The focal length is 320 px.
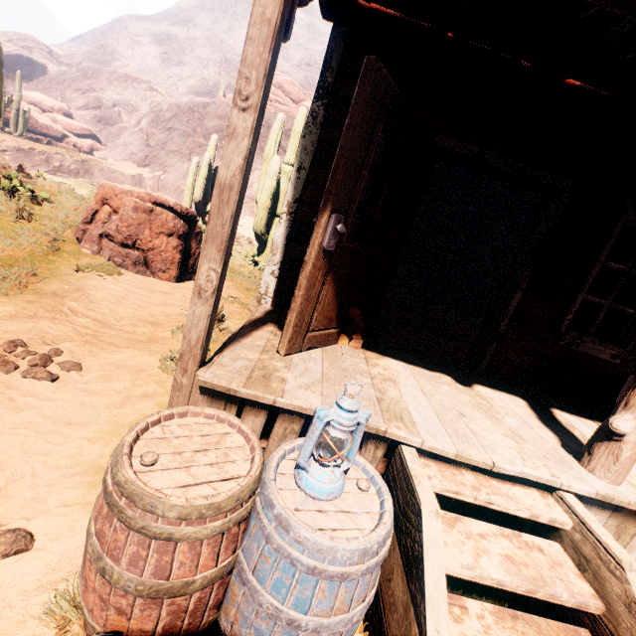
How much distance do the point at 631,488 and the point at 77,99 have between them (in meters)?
67.2

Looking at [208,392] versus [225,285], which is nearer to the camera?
[208,392]

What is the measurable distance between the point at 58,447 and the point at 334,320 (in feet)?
7.58

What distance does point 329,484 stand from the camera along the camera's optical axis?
1362 mm

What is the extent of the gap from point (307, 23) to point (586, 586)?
104 meters

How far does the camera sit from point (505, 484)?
216 cm

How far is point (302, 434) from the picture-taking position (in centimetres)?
235

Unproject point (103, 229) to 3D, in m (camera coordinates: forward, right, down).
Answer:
(6.02, -4.05, -1.68)

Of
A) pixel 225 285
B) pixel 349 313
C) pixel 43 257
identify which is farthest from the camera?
pixel 225 285

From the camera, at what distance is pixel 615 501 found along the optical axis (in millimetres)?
2158

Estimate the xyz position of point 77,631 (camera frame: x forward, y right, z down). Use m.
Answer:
(1.40, -1.06, 1.38)

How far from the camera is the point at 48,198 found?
24.2ft

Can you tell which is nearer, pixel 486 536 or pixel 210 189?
pixel 486 536

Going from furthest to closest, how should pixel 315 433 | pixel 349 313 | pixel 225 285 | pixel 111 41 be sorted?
1. pixel 111 41
2. pixel 225 285
3. pixel 349 313
4. pixel 315 433

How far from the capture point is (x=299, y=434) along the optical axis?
7.70ft

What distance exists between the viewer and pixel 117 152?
125 ft

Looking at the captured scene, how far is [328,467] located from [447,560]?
36.2 inches

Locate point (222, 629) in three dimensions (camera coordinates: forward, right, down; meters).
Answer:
(1.40, -0.42, 1.37)

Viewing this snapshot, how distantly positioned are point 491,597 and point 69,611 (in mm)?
2521

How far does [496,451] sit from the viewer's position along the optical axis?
2225 mm

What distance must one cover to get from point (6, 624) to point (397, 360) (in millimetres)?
3140

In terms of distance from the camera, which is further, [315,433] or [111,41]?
[111,41]

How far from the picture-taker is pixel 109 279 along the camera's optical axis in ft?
17.8
